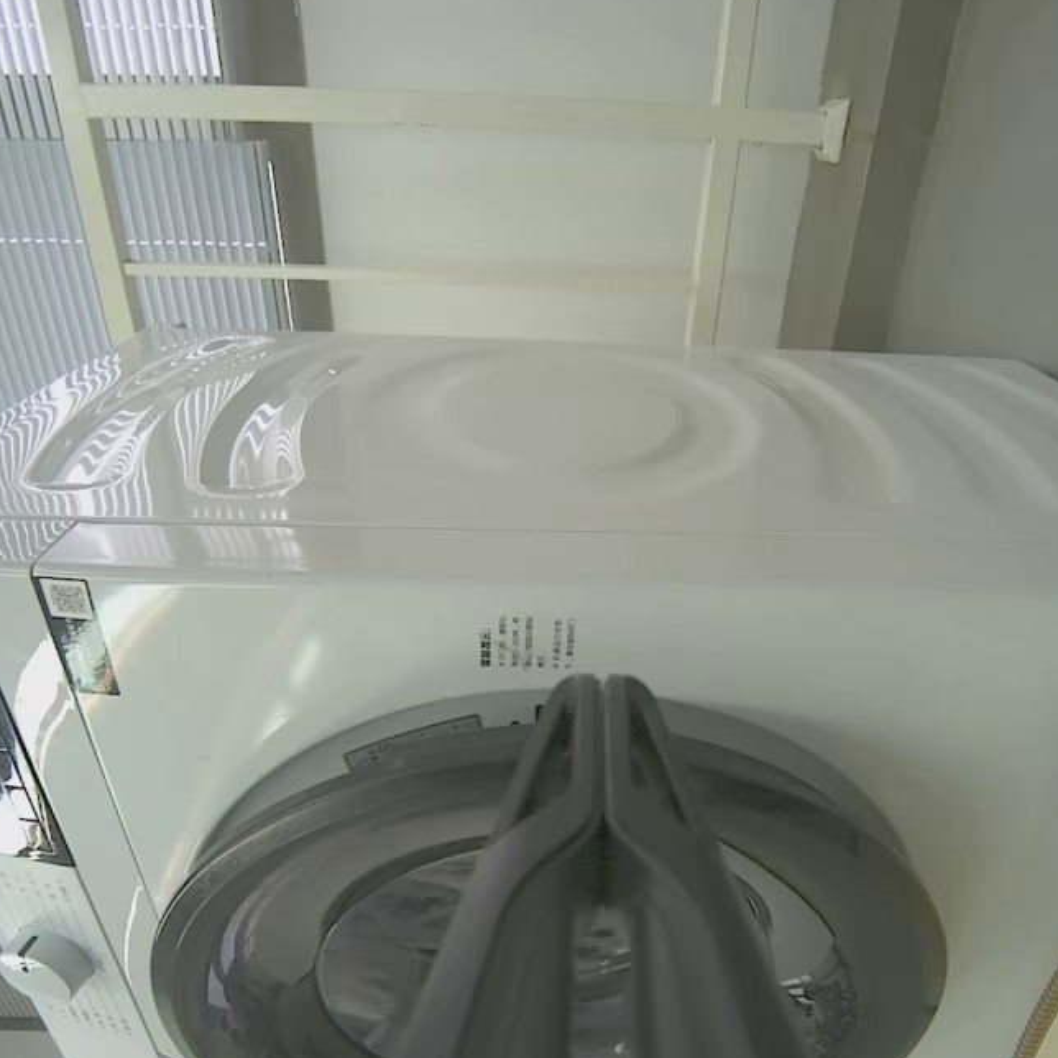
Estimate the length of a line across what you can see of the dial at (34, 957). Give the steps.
True size ≈ 4.8 cm
Opposite edges: (11, 941), (78, 988)
Apparent size = sqrt((78 - 11)^2 + (988 - 941)^2) = 82 px
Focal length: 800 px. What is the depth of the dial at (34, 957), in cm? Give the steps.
Distance from the camera = focal length * true size / apparent size = 800 * 4.8 / 82 = 46.8 cm
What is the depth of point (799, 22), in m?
1.00
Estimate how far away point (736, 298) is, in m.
1.18
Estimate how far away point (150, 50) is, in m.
0.96
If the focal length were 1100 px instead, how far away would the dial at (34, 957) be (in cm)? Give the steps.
Distance from the camera = focal length * true size / apparent size = 1100 * 4.8 / 82 = 64.4 cm
